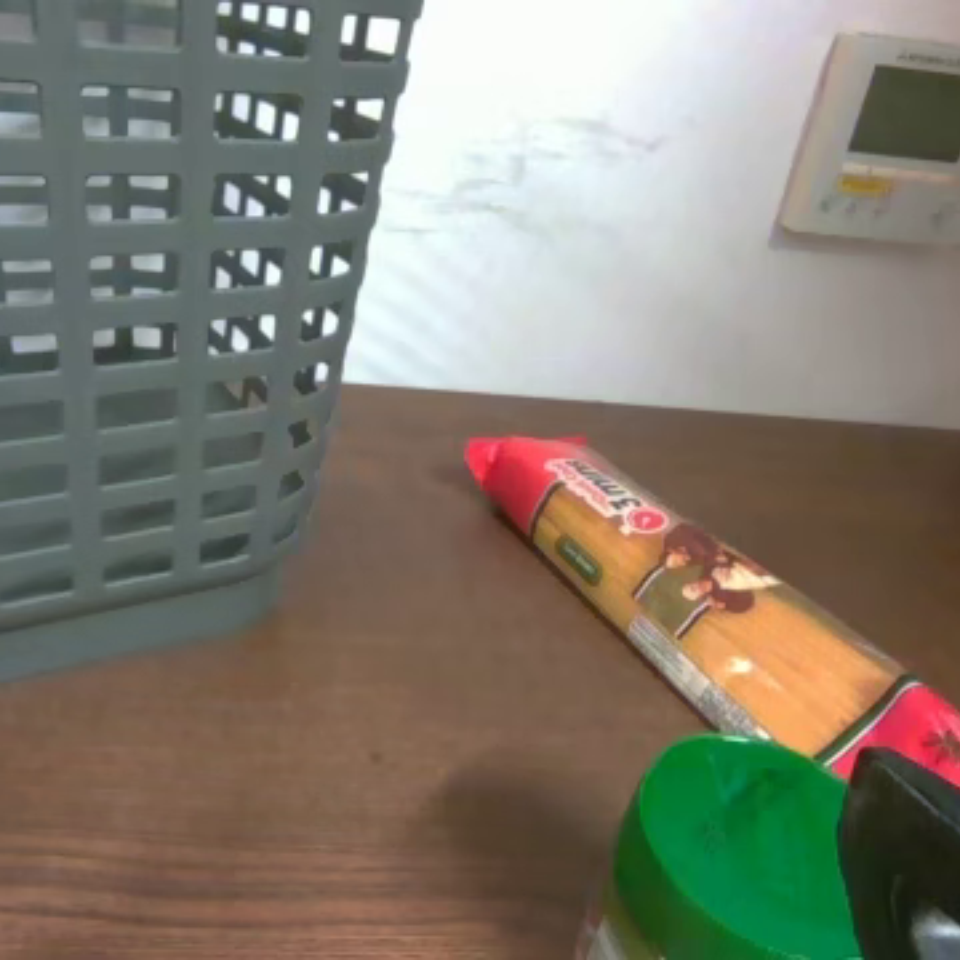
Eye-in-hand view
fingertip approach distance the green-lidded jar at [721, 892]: 6.5 centimeters
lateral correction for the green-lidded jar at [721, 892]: Right
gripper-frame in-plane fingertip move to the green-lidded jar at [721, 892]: 7.2 centimeters right, 9.3 centimeters down
